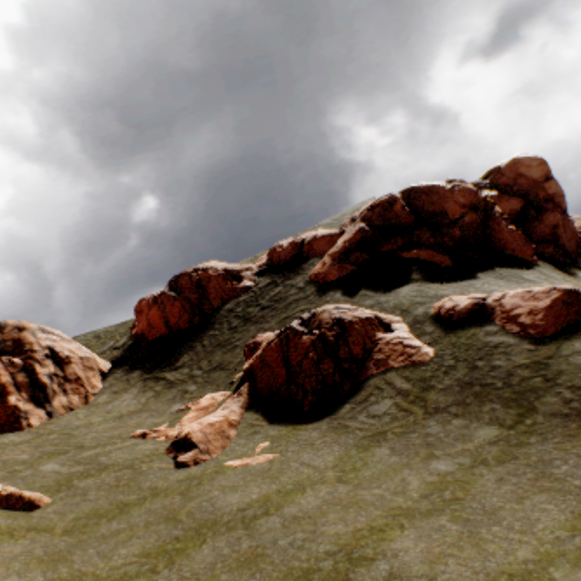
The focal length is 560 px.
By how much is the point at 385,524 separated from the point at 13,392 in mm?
19110

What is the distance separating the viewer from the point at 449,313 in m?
20.7

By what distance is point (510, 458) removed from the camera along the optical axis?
530 inches

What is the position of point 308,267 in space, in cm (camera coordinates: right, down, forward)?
(94, -105, 3064)

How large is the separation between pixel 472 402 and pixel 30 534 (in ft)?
40.7

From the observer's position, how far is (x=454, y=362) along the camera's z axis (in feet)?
60.2

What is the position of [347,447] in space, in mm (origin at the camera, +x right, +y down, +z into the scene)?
(1632, 4637, 15737)

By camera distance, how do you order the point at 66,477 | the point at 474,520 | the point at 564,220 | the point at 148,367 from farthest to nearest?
the point at 564,220, the point at 148,367, the point at 66,477, the point at 474,520

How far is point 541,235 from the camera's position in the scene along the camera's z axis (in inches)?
1442

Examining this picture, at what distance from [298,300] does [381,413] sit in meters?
11.3

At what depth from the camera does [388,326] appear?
21.5 metres

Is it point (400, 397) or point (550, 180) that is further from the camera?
point (550, 180)

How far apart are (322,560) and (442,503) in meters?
3.26

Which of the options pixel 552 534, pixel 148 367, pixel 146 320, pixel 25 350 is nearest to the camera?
pixel 552 534

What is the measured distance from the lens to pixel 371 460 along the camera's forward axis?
48.6ft

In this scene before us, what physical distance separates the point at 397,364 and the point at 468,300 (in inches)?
151

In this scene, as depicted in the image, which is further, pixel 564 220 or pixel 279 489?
pixel 564 220

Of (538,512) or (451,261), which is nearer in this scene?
(538,512)

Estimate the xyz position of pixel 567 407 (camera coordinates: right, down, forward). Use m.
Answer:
(7.28, 3.18, 14.64)

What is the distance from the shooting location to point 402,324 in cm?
2157

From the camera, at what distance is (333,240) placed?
1224 inches

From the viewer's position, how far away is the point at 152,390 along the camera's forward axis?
84.7ft

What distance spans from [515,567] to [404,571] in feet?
6.15
